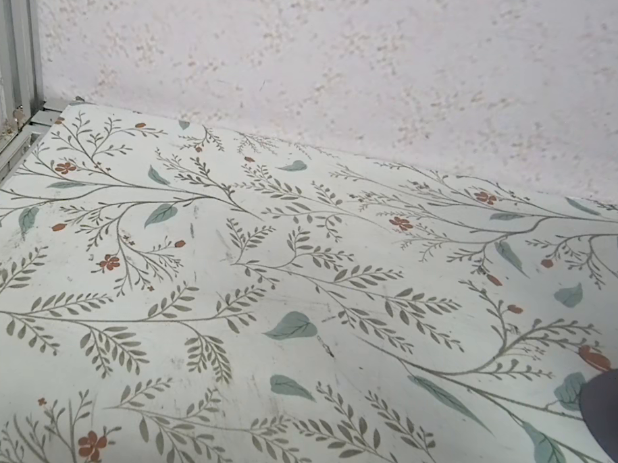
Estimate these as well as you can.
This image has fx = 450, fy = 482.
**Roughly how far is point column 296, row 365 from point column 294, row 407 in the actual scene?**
1.0 in

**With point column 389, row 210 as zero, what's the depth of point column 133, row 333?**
-6.3 in

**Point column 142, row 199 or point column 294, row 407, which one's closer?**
Point column 294, row 407

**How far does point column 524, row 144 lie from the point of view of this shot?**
19.7 in

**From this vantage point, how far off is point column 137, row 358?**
8.9 in

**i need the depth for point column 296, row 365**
10.2 in

